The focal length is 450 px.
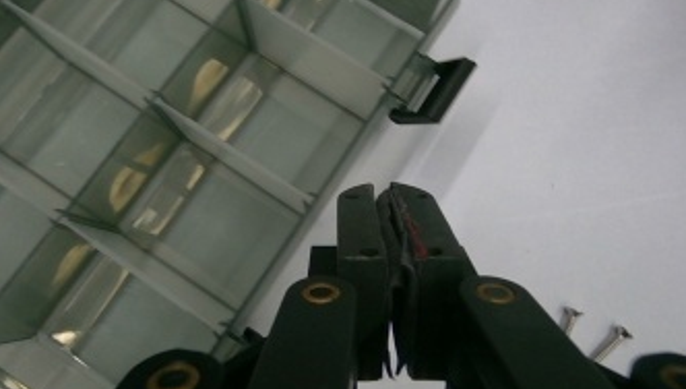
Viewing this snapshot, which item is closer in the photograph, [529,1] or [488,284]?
[488,284]

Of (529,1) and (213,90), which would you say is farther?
(529,1)

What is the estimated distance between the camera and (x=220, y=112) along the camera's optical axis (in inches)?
7.49

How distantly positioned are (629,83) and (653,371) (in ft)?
0.633

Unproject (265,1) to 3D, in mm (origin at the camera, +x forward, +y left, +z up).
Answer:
(181, 31, 78)

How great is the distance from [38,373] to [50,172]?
0.257 feet

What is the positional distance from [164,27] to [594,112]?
0.641 ft

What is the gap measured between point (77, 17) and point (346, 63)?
12.6cm

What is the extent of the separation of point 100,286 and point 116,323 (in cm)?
1.6

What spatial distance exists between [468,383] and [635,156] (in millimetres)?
179

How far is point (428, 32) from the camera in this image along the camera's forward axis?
0.160m

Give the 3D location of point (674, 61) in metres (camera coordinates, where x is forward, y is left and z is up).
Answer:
(0.211, -0.155, 0.062)

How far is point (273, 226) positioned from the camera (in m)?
0.183

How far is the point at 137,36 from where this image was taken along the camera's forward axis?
0.639ft

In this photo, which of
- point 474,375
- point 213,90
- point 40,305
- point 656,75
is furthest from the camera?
point 656,75

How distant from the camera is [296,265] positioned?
0.181m

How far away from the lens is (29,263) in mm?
137

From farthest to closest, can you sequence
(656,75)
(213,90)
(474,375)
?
(656,75) > (213,90) > (474,375)

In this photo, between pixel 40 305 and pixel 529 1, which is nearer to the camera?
pixel 40 305

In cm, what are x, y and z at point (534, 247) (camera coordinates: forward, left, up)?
(19.0, -8.1, -2.2)

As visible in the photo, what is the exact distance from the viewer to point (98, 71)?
0.547ft

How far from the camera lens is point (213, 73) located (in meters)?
0.177

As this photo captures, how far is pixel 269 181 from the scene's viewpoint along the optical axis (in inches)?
6.21
